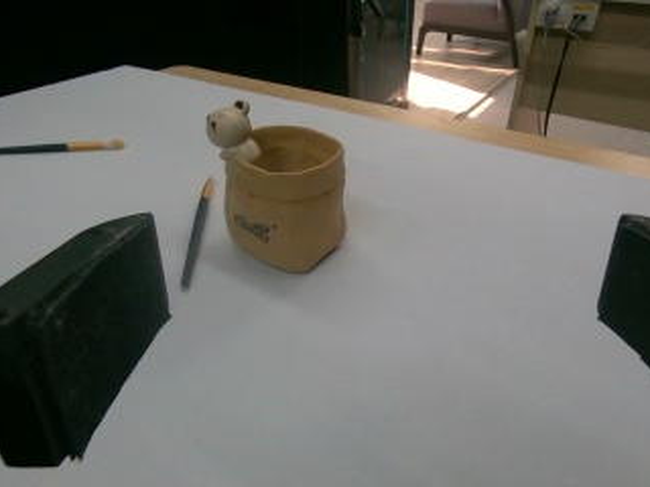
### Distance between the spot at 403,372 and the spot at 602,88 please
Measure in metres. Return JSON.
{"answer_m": 1.48}

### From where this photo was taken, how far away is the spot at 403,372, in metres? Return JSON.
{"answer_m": 0.23}

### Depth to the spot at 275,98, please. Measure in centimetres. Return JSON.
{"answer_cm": 60}

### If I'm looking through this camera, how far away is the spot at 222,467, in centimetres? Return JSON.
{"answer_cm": 20}

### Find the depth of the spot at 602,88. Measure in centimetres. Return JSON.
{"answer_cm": 132}

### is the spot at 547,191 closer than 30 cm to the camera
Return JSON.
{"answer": false}

